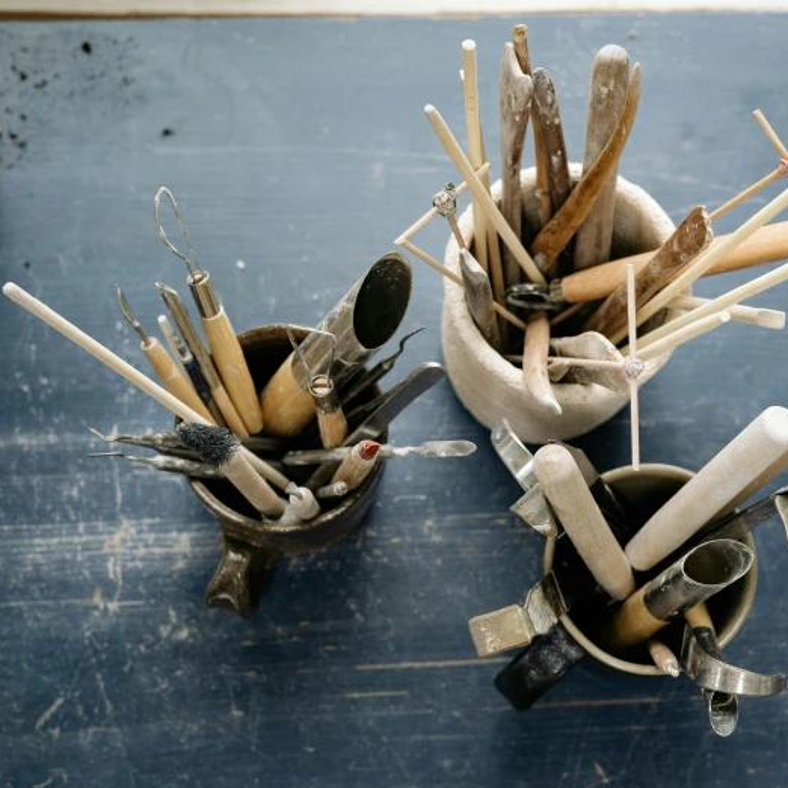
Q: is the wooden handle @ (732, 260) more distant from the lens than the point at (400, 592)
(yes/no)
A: No.
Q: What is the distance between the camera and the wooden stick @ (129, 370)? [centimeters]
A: 54 cm.
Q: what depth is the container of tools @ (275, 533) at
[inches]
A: 24 in.
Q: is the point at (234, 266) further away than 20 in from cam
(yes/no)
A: Yes.
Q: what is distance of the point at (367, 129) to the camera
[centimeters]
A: 74 cm.
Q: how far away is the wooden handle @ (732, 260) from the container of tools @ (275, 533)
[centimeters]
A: 20 cm.
